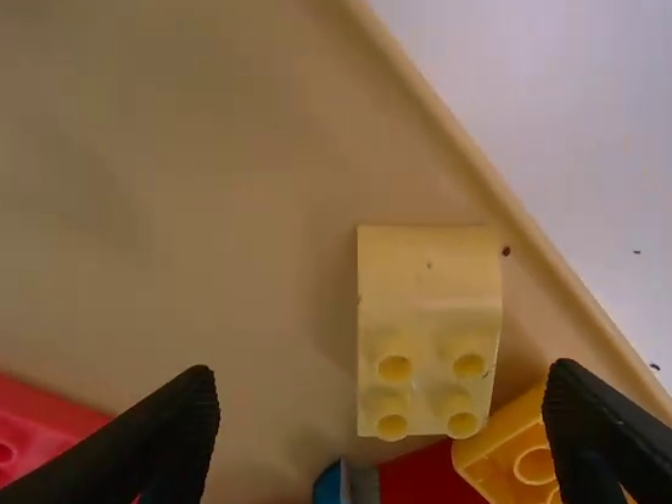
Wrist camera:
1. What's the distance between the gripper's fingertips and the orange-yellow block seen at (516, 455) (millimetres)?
49 mm
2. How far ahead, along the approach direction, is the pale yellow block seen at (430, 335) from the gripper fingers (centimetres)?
1.4 cm
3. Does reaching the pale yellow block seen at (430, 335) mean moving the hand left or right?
right
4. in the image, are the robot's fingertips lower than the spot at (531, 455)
no
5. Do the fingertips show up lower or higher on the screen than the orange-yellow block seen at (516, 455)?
higher
